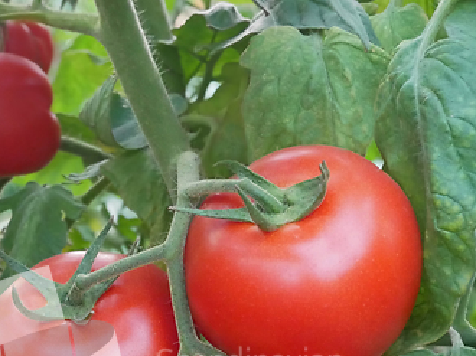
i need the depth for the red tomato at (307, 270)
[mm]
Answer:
Roughly 351 millimeters
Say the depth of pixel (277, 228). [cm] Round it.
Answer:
Roughly 35 centimeters
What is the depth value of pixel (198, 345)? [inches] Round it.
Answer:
Roughly 15 inches
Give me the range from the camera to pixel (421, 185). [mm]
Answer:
Roughly 368 millimeters
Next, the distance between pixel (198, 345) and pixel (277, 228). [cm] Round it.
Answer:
Roughly 5 centimeters
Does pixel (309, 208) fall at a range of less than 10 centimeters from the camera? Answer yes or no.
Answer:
No
